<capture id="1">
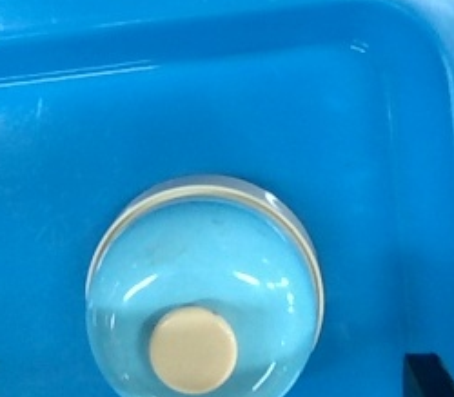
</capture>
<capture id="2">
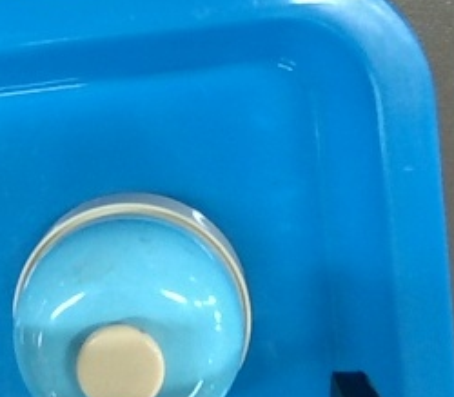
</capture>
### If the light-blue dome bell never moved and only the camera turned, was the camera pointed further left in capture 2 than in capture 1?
No.

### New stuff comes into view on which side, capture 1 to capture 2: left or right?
Right.

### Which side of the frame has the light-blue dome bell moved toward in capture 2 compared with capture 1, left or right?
Left.

